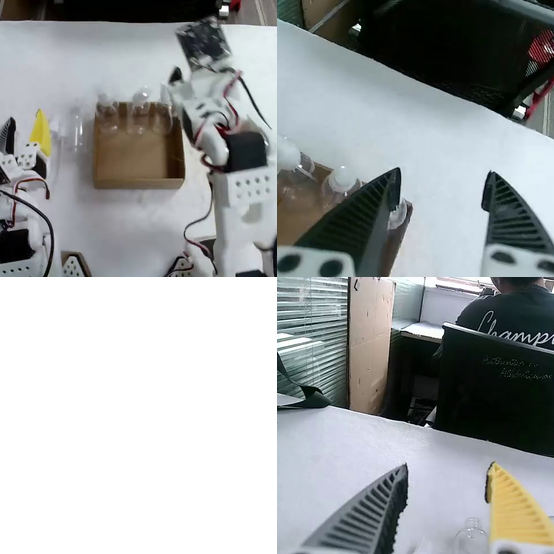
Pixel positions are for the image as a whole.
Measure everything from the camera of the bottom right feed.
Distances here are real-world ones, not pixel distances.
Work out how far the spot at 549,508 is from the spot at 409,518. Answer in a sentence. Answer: A straight line from the spot at 549,508 to the spot at 409,518 would be 184 mm long.
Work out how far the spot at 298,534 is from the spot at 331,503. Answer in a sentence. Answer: A straight line from the spot at 298,534 to the spot at 331,503 would be 42 mm long.
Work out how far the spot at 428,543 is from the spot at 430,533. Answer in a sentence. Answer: A straight line from the spot at 428,543 to the spot at 430,533 would be 11 mm long.
